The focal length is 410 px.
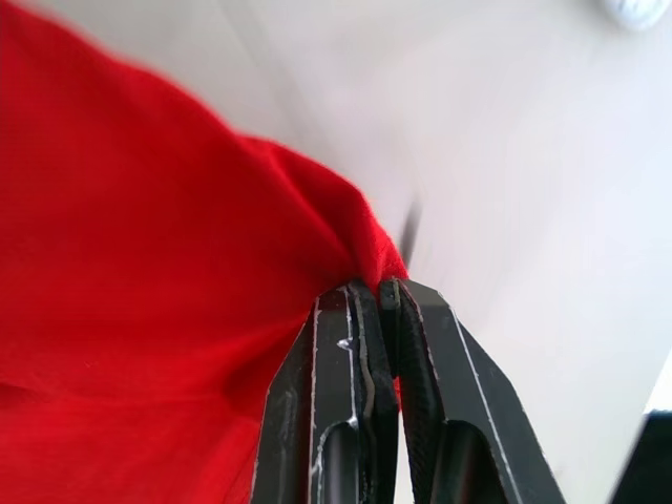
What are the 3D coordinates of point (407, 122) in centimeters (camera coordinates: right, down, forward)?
(2.5, -4.4, 14.1)

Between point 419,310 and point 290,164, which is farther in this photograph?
point 290,164

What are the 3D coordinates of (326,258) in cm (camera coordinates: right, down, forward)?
(-0.2, 0.2, 9.5)

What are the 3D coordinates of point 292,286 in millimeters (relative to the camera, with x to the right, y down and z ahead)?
(-10, 8, 96)

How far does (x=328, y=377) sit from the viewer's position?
0.062 meters

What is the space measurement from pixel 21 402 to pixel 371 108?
0.390 feet

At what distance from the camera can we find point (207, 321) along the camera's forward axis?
3.68 inches

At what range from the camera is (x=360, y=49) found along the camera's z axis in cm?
12.9

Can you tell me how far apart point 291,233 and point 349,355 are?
3.7 centimetres

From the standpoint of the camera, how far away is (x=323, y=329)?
7.1cm

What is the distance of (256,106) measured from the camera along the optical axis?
0.337 feet

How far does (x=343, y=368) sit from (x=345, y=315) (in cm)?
1.3

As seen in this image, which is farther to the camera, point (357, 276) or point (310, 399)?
point (357, 276)

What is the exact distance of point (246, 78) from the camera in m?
0.103

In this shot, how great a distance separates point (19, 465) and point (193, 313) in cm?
5.0

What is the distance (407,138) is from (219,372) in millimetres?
96

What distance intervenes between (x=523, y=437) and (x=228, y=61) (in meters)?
0.100

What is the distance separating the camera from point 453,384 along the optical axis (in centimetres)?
6.0

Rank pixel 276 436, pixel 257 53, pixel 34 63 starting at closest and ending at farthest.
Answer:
pixel 276 436
pixel 34 63
pixel 257 53

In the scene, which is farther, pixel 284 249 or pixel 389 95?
pixel 389 95

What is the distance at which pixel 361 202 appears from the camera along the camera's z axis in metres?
0.102

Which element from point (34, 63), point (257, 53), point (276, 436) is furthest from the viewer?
point (257, 53)

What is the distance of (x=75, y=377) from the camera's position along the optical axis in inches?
3.47
